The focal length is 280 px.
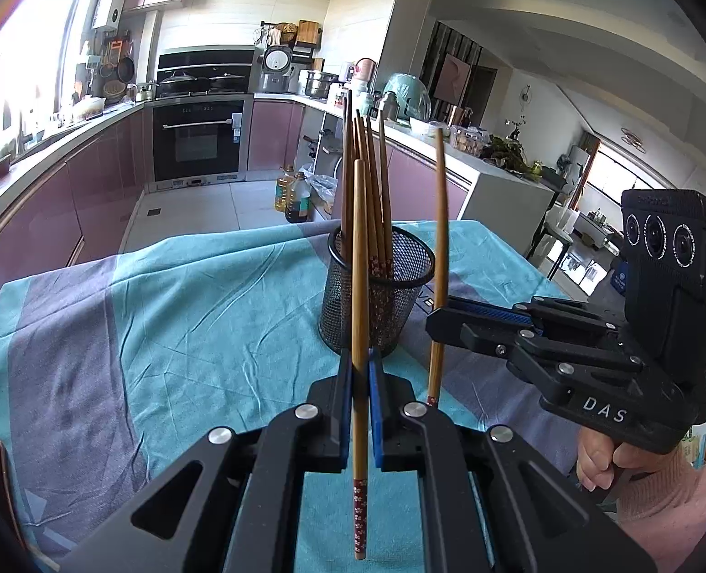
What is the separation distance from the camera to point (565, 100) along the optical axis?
11.200ft

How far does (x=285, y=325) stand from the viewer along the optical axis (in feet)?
0.871

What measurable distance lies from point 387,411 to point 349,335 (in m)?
0.159

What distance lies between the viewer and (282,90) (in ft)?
6.228

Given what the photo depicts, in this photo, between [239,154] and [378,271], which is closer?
[378,271]

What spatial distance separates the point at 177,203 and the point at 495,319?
7.328 ft

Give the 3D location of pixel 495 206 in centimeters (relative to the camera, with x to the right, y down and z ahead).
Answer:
(46.5, -26.4, 81.4)

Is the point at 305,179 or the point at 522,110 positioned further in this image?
the point at 522,110

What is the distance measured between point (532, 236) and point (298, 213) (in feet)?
4.690

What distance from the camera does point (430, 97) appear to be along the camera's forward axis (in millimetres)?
2940

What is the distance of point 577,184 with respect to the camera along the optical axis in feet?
15.173

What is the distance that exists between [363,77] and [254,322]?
5.995 feet

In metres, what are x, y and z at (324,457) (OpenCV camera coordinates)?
(-0.008, 0.047, 0.066)

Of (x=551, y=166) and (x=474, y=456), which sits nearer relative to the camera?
(x=474, y=456)

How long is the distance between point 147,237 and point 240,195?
0.848 m

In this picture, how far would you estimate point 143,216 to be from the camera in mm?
1550

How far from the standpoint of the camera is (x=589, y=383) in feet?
0.229

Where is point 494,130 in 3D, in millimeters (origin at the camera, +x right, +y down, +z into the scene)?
(2318, -2575, 3681)

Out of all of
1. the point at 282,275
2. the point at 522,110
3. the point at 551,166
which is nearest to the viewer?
the point at 282,275

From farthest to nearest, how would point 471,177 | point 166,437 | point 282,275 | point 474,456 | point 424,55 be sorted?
point 424,55
point 471,177
point 282,275
point 166,437
point 474,456

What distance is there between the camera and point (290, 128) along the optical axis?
6.732 feet

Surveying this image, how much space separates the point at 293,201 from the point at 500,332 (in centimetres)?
183.1

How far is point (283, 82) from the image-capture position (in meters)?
1.862
